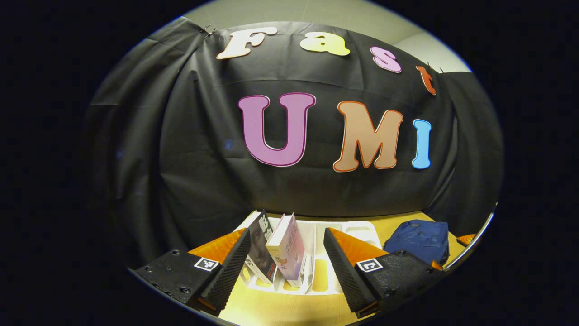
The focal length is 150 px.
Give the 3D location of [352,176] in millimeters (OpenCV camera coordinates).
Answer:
(269, 54, 586)

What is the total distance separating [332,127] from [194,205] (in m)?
0.724

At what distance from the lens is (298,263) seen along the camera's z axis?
322mm

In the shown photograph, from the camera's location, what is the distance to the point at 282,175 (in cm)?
61.6

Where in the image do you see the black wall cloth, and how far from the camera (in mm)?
(190,149), 511 mm

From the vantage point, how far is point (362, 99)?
47.8 centimetres

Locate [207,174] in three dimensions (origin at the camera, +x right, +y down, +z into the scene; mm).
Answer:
(-381, 47, 588)

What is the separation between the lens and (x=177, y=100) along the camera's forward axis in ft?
1.338

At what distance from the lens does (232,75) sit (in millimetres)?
485

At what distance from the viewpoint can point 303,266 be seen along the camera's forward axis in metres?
0.365

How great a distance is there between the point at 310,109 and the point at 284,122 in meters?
0.111

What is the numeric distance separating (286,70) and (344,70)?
0.810ft

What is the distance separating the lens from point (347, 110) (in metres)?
0.487

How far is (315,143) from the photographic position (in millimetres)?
545

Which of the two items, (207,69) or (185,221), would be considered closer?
(207,69)

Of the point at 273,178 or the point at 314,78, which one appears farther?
the point at 273,178

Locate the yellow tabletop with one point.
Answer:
(271, 310)

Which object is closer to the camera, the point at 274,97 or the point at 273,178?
the point at 274,97

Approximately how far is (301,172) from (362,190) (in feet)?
1.018
